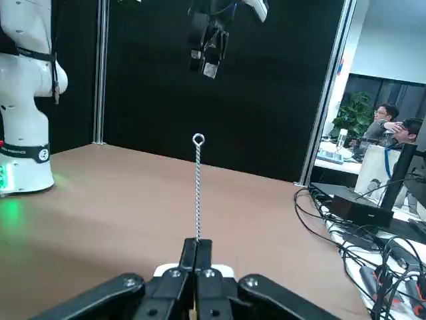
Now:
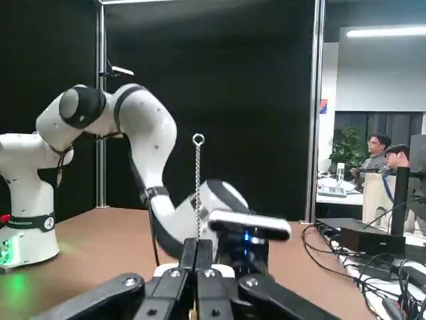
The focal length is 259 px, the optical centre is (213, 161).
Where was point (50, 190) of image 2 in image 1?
[46, 121]
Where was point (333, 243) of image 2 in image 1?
[323, 208]
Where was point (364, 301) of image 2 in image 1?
[343, 266]
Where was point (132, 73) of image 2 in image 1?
[140, 1]
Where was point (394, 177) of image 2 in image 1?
[397, 152]
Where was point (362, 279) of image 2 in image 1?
[345, 245]
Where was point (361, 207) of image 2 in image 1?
[355, 175]
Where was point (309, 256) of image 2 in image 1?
[298, 218]
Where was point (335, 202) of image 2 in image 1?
[330, 167]
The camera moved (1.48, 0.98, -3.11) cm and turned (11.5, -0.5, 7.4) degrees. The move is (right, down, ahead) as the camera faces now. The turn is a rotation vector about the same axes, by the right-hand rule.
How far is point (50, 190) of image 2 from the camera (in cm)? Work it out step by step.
In image 1: (46, 121)
Lens distortion: small
Corrected for the turn = (46, 121) rotated by (-11.5, 0.5, -7.4) degrees = (49, 195)
Disparity in y = 195 - 190 = 5 px, too small to triangulate
Depth by eye: about 81.4 cm
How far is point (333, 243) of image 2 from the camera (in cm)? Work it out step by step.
In image 1: (323, 208)
Lens distortion: small
Corrected for the turn = (323, 208) rotated by (-11.5, 0.5, -7.4) degrees = (341, 249)
Disparity in x = 341 - 333 = 8 px, too small to triangulate
Depth by eye: about 102.8 cm
